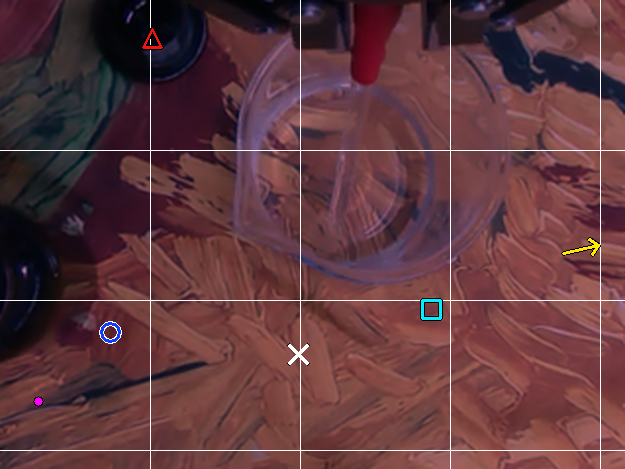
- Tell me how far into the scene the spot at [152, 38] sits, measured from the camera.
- Roughly 35.8 cm
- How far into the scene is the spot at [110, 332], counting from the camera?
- Roughly 37.2 cm
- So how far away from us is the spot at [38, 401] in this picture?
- Roughly 37.0 cm
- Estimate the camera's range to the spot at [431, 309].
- Roughly 37.9 cm
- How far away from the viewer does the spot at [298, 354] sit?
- Roughly 37.6 cm
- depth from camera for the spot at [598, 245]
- Roughly 38.4 cm
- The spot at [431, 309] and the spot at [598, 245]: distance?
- Roughly 8.0 cm
